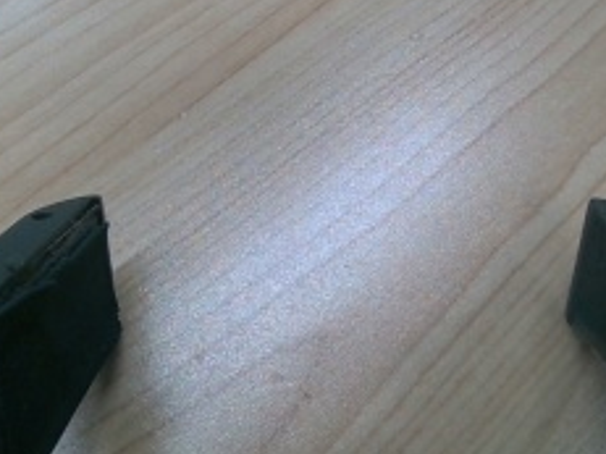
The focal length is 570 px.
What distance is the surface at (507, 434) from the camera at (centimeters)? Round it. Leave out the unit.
9
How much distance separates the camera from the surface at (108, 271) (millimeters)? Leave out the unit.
77
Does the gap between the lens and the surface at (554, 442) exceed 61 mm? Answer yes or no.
yes
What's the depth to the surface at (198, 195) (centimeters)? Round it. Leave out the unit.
11
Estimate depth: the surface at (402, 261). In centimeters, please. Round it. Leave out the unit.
11
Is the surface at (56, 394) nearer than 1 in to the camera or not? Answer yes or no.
no
